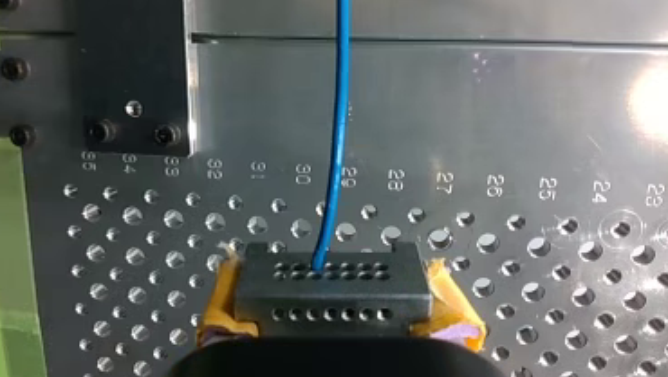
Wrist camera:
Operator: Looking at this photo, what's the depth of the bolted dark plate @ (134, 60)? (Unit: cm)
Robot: about 23.0 cm
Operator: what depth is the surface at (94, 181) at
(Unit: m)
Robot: about 0.250 m
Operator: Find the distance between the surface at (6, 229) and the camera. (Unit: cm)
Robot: about 26.2 cm
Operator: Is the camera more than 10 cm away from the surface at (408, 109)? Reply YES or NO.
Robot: YES
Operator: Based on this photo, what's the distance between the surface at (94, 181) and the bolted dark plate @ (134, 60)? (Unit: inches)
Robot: about 2.4 in
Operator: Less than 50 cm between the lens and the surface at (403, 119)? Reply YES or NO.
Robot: YES
